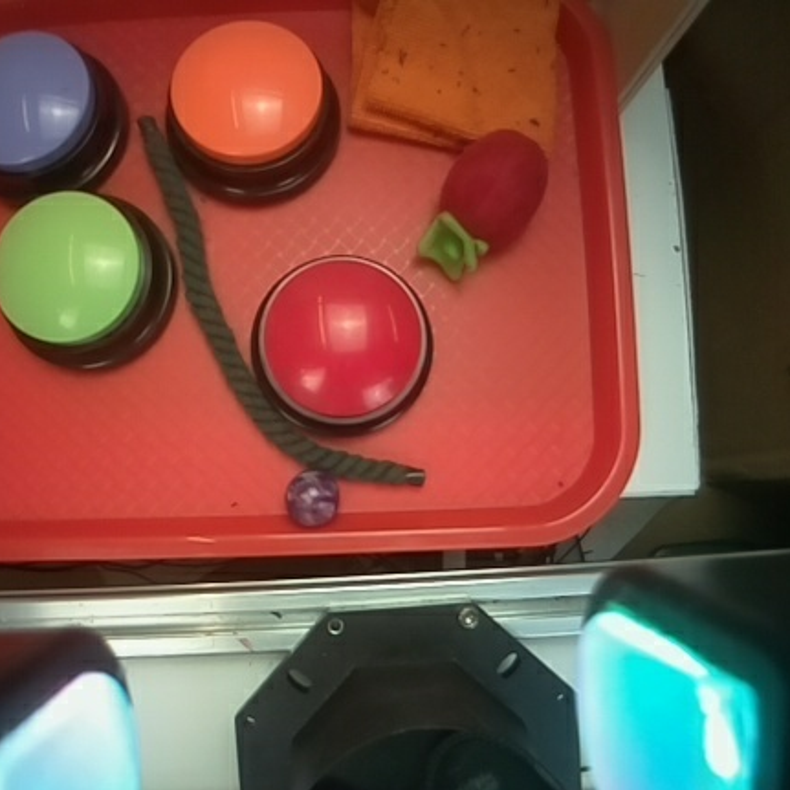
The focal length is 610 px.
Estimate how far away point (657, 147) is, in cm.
31.8
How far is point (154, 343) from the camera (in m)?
0.298
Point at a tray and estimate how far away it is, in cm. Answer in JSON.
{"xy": [24, 497], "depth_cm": 29.1}
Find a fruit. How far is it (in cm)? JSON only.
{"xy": [497, 189], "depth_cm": 26.9}
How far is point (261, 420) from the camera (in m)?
0.295
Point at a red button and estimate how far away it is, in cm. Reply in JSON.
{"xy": [341, 338], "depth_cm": 26.7}
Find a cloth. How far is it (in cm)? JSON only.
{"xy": [457, 65], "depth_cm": 29.7}
